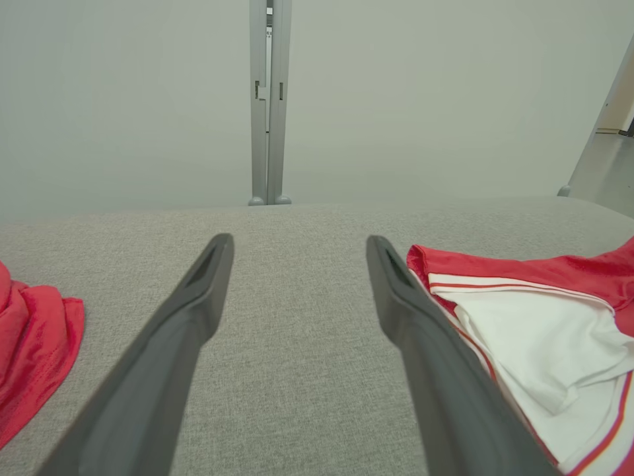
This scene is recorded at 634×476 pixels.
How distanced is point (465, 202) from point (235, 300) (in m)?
0.419

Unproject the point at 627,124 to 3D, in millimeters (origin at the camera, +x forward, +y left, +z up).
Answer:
(3282, -3102, 1131)

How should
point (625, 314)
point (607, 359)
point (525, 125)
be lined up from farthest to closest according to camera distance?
point (525, 125) → point (625, 314) → point (607, 359)

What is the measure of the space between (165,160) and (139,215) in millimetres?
326

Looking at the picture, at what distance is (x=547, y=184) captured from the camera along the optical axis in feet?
3.471

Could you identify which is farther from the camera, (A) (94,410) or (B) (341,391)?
(B) (341,391)

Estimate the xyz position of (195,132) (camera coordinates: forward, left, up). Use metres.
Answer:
(0.663, 0.261, 0.227)

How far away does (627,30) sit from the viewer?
0.853 meters

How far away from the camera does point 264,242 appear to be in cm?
35.9

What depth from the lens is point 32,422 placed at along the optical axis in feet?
0.576

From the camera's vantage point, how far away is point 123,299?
26.3cm

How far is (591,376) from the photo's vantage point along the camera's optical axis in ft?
0.792

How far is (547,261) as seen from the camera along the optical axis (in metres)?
0.351

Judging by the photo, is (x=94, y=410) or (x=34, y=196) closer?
(x=94, y=410)

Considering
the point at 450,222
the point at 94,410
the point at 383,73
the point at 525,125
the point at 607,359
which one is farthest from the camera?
the point at 525,125

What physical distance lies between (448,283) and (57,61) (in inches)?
28.67

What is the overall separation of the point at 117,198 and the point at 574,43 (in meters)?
1.187

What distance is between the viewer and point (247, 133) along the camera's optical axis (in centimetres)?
69.8

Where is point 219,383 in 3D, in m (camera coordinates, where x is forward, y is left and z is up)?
(0.213, 0.065, -0.097)

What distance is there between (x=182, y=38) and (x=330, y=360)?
63.0cm

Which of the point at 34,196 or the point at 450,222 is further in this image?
the point at 34,196

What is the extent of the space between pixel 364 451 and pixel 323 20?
71.3 centimetres

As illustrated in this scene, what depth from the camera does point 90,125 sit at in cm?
59.4
